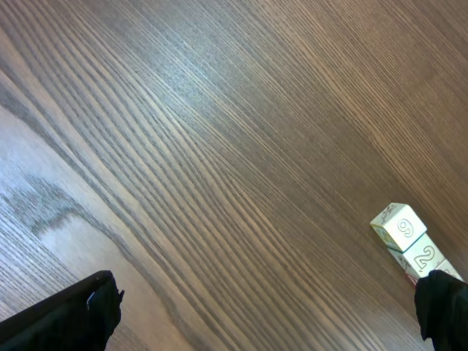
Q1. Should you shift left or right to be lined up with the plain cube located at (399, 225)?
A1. right

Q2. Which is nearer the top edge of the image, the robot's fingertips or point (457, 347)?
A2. the robot's fingertips

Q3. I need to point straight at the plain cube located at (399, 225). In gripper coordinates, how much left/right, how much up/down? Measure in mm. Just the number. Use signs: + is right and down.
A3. 109, 85

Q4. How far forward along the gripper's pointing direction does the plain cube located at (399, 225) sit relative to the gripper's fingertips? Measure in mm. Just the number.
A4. 154

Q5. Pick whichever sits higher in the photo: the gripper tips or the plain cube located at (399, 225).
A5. the plain cube located at (399, 225)

